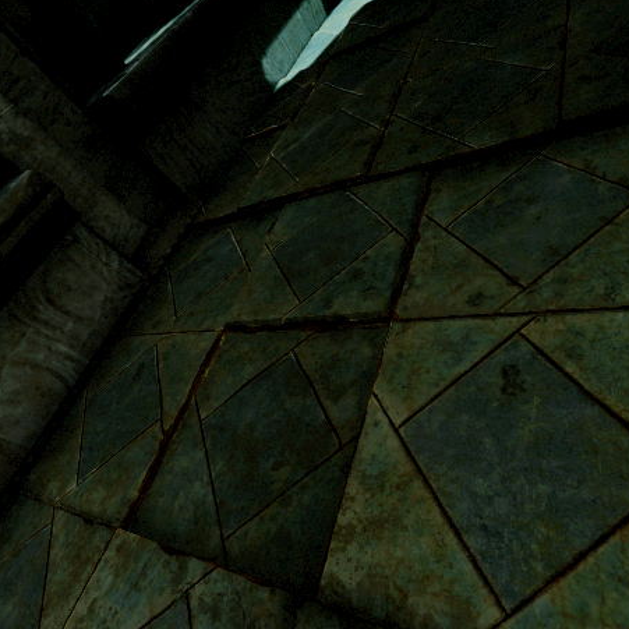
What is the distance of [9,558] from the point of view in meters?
1.80

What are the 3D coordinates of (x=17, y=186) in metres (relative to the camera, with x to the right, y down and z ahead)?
(-1.21, -0.53, 1.95)

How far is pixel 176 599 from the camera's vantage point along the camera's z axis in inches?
49.5

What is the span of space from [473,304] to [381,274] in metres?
0.37

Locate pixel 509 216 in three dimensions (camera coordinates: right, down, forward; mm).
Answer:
(649, -325, 1417)

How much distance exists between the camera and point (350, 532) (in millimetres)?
1080

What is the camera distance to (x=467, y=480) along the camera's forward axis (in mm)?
993

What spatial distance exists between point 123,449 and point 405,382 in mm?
1161

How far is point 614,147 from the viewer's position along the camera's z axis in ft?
4.41

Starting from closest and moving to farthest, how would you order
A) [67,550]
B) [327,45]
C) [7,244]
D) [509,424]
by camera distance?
[509,424]
[67,550]
[7,244]
[327,45]

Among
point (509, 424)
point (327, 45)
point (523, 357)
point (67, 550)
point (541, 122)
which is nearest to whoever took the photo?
point (509, 424)

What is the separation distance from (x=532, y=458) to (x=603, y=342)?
0.33 m

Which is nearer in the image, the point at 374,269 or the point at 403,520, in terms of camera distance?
the point at 403,520

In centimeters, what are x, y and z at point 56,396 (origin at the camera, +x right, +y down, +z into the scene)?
(-115, 37, 214)

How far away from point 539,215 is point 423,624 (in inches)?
45.4

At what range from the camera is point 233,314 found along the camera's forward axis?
1917mm

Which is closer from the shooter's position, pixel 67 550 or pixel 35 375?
pixel 67 550

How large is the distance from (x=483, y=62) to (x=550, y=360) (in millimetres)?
1646

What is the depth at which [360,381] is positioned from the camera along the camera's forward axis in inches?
54.6

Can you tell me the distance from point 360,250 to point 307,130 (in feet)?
4.00

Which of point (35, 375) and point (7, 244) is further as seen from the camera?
point (35, 375)

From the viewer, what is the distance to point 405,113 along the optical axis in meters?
2.12

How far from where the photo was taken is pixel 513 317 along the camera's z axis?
1.17m
